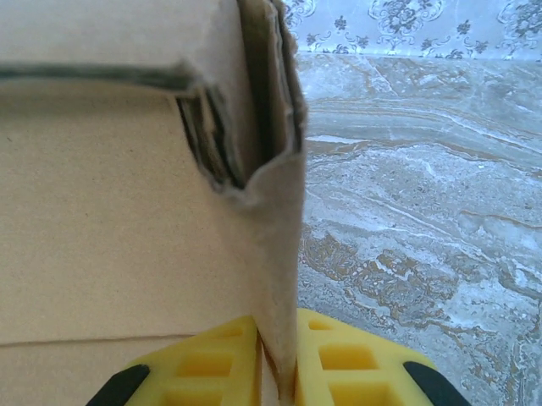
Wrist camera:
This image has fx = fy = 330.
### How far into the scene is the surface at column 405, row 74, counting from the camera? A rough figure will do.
Its depth is about 303 mm.

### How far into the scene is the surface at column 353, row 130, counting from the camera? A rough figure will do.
Its depth is about 270 mm.

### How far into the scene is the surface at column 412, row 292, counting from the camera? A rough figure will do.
Its depth is about 203 mm.

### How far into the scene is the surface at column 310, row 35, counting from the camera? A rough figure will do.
Its depth is about 335 mm.

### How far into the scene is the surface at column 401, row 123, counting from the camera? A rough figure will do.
Its depth is about 273 mm.

